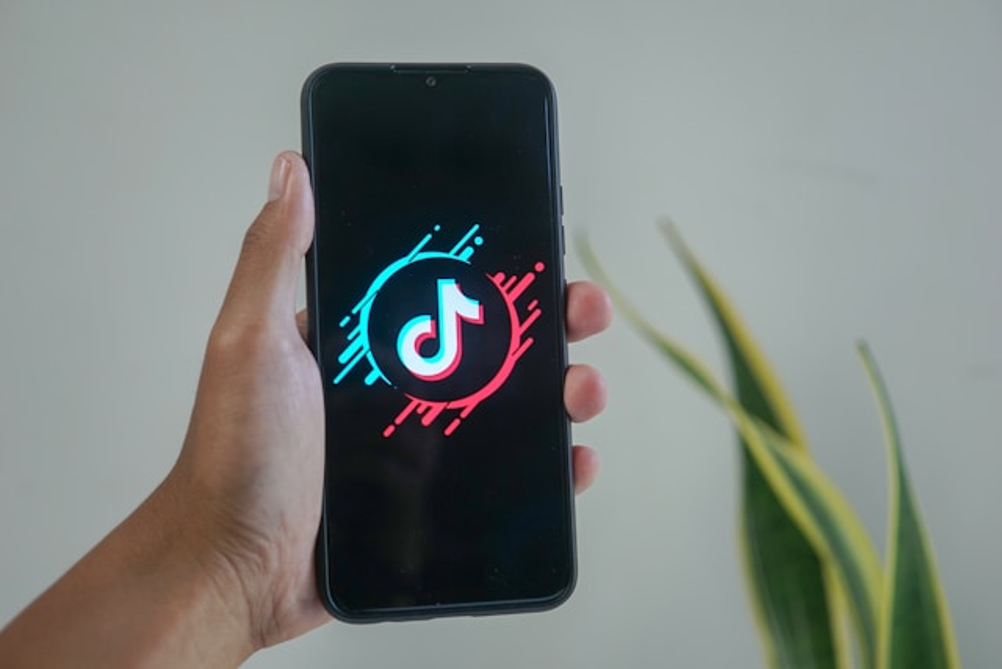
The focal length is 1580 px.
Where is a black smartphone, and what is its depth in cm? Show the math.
Location: (439, 337)
Edges: (429, 65), (448, 614)
Size in pixels = sqrt((448 - 429)^2 + (614 - 65)^2) = 549 px
Real size: about 16.3 cm
Depth = focal length * real size / size in pixels = 1580 * 16.3 / 549 = 46.9 cm
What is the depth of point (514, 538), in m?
0.468
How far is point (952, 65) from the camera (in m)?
0.627
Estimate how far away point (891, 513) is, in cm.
58.9
